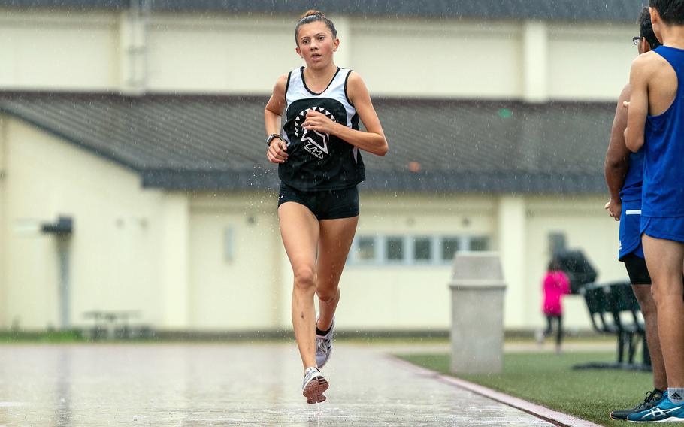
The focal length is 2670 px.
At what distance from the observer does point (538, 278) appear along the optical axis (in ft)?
204

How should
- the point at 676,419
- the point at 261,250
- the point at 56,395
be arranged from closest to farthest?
the point at 676,419, the point at 56,395, the point at 261,250

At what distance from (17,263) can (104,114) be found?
5038 millimetres

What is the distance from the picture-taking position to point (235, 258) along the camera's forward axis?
59.7 metres

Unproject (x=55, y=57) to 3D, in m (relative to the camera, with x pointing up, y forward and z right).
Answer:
(3.83, 65.62, -7.02)

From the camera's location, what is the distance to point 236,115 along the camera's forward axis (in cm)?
6481

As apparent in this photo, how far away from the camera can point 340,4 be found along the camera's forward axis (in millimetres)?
65750

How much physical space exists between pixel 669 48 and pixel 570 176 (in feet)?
147

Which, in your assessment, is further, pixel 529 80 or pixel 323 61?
pixel 529 80

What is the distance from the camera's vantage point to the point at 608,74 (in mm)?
69812

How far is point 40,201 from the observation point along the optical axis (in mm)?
59250

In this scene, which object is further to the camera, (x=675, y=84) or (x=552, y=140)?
(x=552, y=140)

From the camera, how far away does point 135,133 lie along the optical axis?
61031 millimetres

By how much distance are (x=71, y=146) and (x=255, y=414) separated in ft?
138

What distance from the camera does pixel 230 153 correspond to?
59.7 meters

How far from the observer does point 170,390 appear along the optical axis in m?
22.7

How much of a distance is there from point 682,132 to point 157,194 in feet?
145

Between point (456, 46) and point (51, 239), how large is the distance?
13660 millimetres

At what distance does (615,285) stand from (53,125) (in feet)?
103

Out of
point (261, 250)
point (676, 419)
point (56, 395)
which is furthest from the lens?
point (261, 250)

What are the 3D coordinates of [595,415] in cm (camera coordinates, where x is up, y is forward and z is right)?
(-129, 1706, 162)

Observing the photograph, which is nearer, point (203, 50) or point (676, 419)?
point (676, 419)

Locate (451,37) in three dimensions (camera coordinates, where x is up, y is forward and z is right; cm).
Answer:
(447, 6812, 279)
